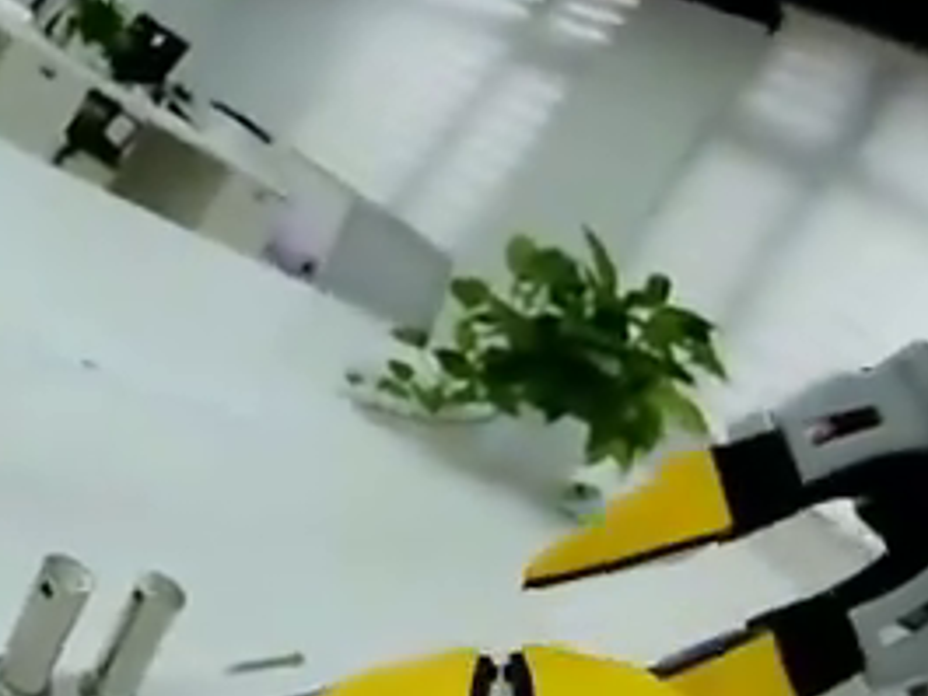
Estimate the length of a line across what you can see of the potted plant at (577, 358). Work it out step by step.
Physical span ≈ 36.8 cm
Endpoints: (453, 306), (699, 409)
Span in pixels = √((699 − 453)² + (409 − 306)²) = 267 px
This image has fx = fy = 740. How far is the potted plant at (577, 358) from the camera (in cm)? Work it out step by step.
Depth = focal length × physical span ÷ span in pixels = 740 × 36.8 ÷ 267 = 102.0 cm
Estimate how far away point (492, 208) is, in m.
3.361
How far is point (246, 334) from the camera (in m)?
0.867
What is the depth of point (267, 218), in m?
3.314
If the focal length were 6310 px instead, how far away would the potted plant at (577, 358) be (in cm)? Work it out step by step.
Depth = focal length × physical span ÷ span in pixels = 6310 × 36.8 ÷ 267 = 869.7 cm
